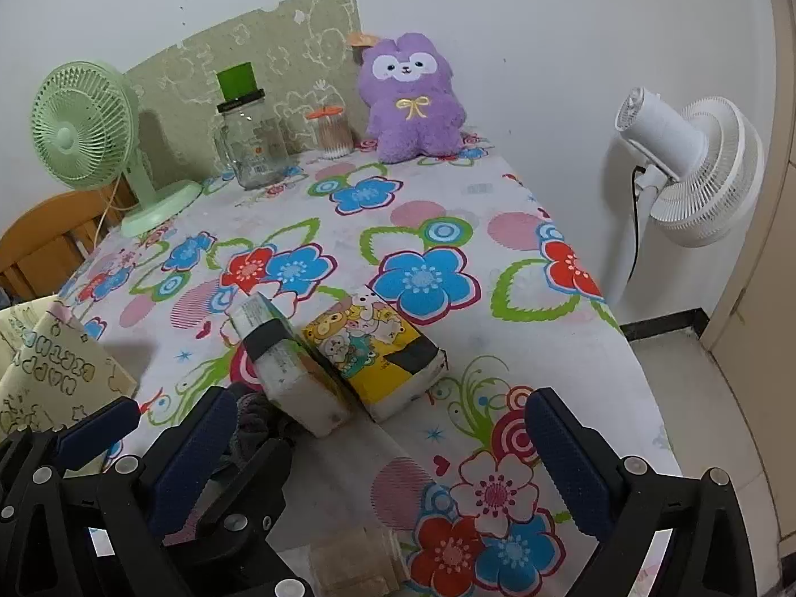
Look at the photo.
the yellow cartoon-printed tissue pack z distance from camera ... 17.5 cm
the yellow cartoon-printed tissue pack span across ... 4.6 cm
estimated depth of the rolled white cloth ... 10.9 cm
